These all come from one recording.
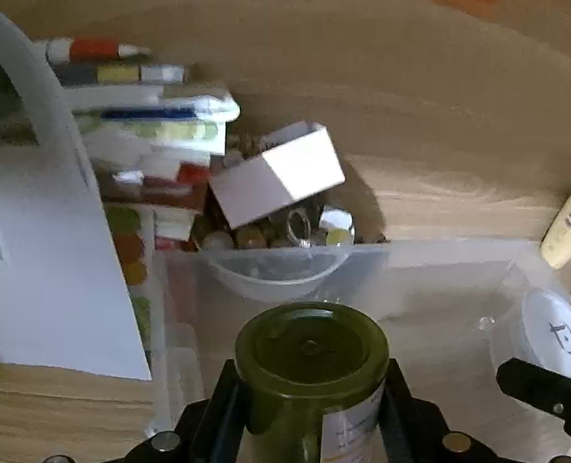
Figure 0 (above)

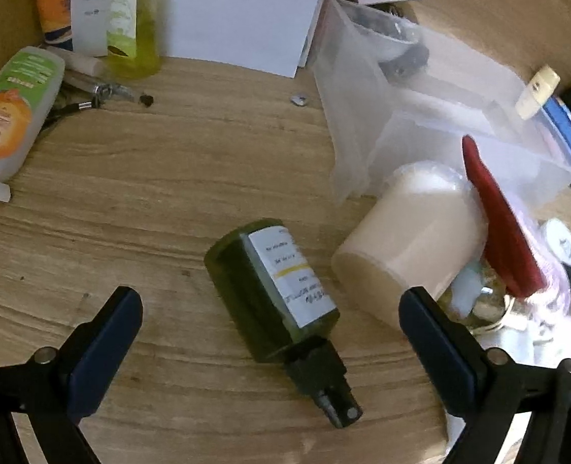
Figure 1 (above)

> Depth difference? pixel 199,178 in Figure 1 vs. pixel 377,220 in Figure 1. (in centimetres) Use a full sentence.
Relative to the camera, pixel 199,178 in Figure 1 is deeper than pixel 377,220 in Figure 1 by 4.2 cm.
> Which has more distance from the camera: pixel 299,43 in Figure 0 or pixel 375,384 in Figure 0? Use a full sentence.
Ranking pixel 375,384 in Figure 0 and pixel 299,43 in Figure 0 by depth, the farther comes out as pixel 299,43 in Figure 0.
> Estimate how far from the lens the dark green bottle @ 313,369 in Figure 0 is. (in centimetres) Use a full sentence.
In camera coordinates, the dark green bottle @ 313,369 in Figure 0 has a depth of 10.3 cm.
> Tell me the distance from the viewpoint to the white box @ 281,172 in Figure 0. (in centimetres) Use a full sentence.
In camera coordinates, the white box @ 281,172 in Figure 0 has a depth of 20.5 cm.
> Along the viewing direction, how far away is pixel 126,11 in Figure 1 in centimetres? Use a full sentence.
Along the camera's viewing axis, pixel 126,11 in Figure 1 is 15.3 cm out.
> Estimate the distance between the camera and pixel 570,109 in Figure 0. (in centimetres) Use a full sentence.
Relative to the camera, pixel 570,109 in Figure 0 sits at a depth of 24.4 cm.
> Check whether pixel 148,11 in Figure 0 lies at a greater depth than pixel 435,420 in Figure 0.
Yep
